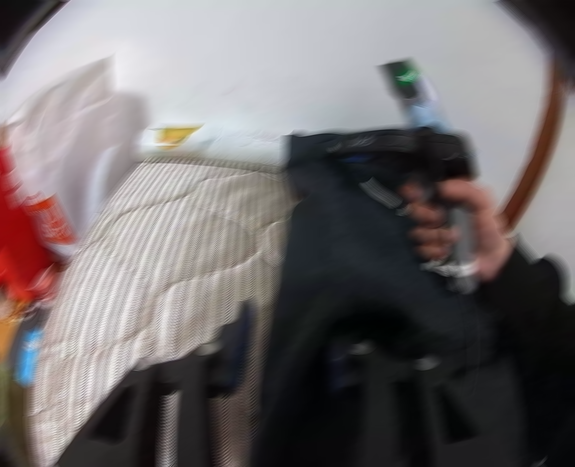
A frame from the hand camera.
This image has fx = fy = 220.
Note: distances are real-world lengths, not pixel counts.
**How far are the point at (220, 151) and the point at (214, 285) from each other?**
Approx. 0.190 meters

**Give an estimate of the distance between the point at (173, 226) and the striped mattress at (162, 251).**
Approx. 0.030 meters

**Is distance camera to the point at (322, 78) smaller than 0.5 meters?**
Yes

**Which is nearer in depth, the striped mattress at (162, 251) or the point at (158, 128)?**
The striped mattress at (162, 251)

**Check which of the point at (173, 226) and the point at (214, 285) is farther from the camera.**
The point at (173, 226)

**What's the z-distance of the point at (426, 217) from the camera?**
Approx. 0.163 meters

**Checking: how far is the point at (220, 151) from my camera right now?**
Approx. 0.259 meters

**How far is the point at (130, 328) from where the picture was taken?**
Approx. 0.111 meters

